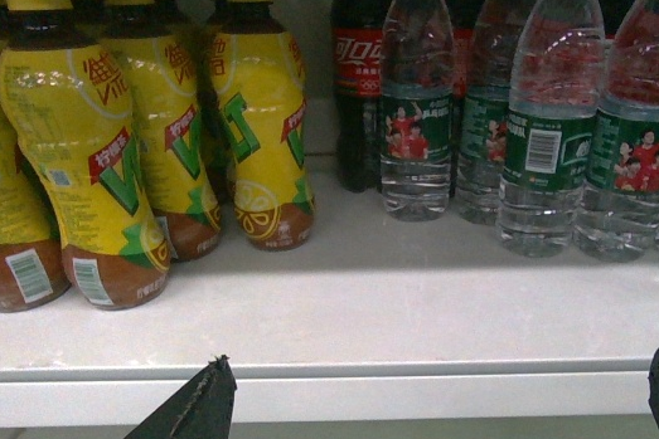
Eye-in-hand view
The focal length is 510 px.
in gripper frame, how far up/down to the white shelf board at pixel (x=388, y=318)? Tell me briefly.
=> It's 13.9 centimeters down in the gripper's frame.
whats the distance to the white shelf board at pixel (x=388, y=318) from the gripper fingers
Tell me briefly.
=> About 25.1 centimeters from the white shelf board at pixel (x=388, y=318).
